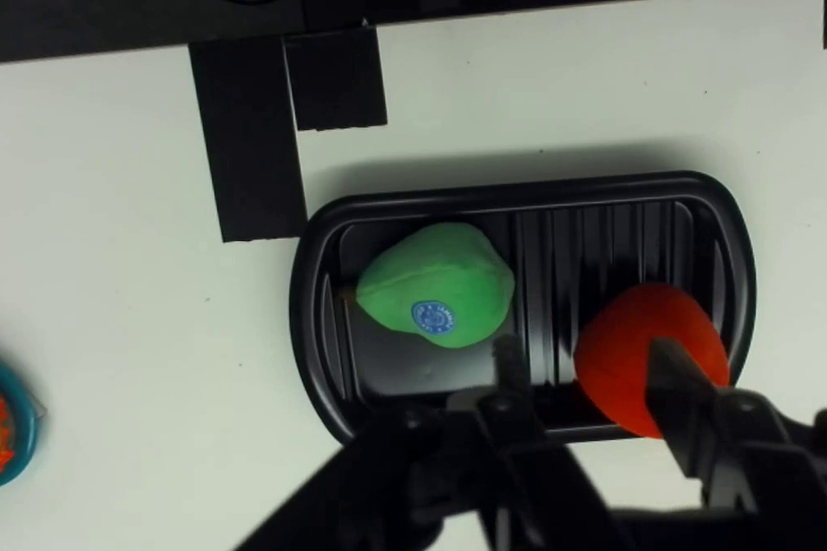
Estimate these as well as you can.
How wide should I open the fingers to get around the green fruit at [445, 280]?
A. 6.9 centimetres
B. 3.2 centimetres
A. 6.9 centimetres
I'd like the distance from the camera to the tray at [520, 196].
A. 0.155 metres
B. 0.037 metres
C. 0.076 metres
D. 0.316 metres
D. 0.316 metres
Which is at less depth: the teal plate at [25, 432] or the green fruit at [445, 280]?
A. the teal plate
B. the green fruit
B. the green fruit
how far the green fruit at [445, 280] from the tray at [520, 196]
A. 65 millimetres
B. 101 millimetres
A. 65 millimetres
